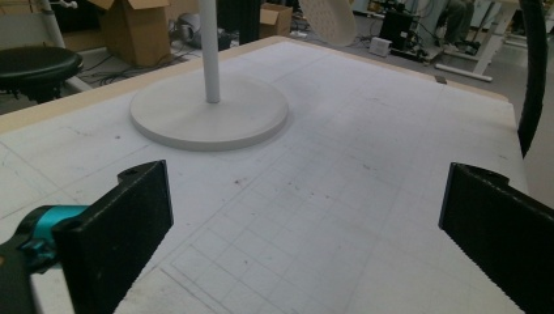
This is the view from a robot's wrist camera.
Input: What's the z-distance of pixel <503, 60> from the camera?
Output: ~140.6 in
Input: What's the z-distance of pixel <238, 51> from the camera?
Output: ~24.9 in
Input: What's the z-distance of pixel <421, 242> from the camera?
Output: ~9.5 in
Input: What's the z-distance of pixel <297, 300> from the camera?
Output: ~7.5 in
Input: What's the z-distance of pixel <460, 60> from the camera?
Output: ~127.0 in
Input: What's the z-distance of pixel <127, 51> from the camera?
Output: ~85.0 in
